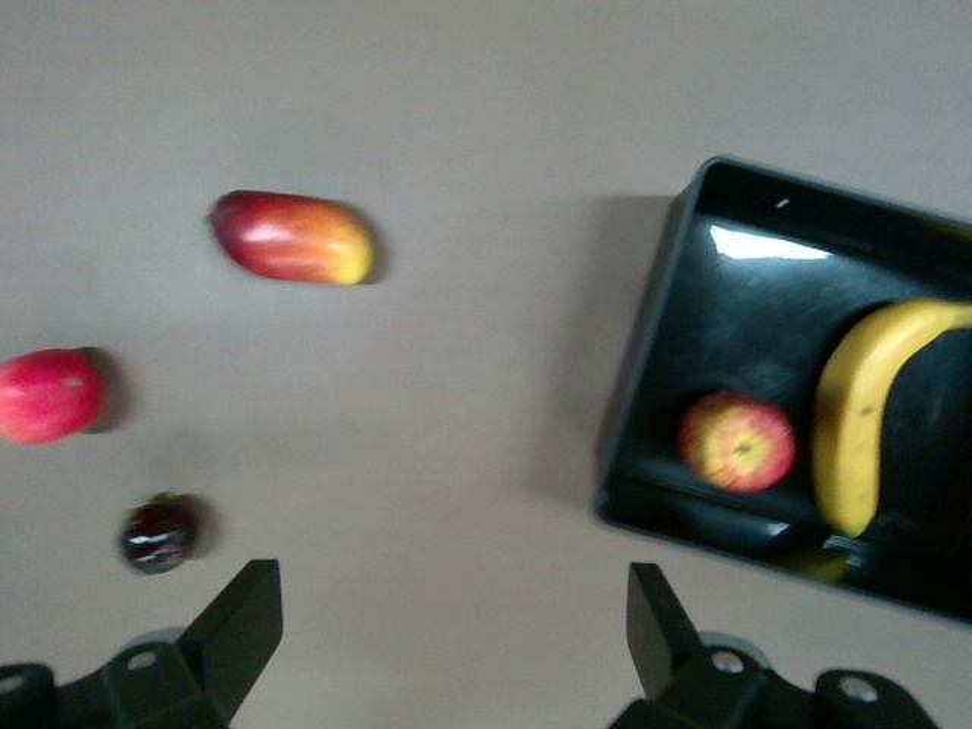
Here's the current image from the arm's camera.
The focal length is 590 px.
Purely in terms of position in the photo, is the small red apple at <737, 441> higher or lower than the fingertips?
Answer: Higher.
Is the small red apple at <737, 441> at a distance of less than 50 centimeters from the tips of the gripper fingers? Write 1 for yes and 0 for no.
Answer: 1
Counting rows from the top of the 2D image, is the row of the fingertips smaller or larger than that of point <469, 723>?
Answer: Smaller.
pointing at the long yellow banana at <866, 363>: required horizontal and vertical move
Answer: 27.7 centimeters right, then 4.5 centimeters up.
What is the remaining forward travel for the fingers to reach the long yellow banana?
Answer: 25.6 centimeters.
